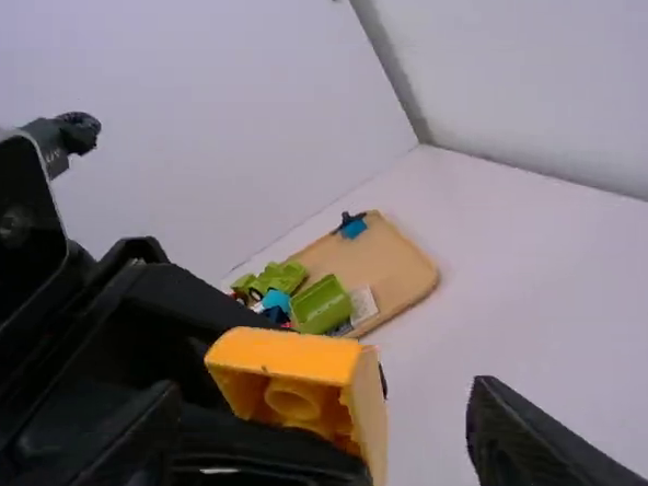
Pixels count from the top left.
### How far back from the lens is the yellow block at (284,355)?
3.5 in

### Give me the direct distance from the surface at (394,293) to the wooden tray at (419,286).
1.2 in

### Tell me how far into the scene the wooden tray at (419,286) sits, measured from the camera.
19.0 in

### depth from camera for the green block at (322,304)
19.9 in

### Find the distance between the surface at (636,61) and the camera.
14.4 in

### Work out which of the white table at (509,304) and the surface at (368,141) is closer to the camera.
The white table at (509,304)

### Quick check: how far is the green block at (322,304) from the white table at (509,304)?
8.1 in

### Which one is farther, camera-wise: the surface at (515,229) or the surface at (177,286)?
The surface at (515,229)

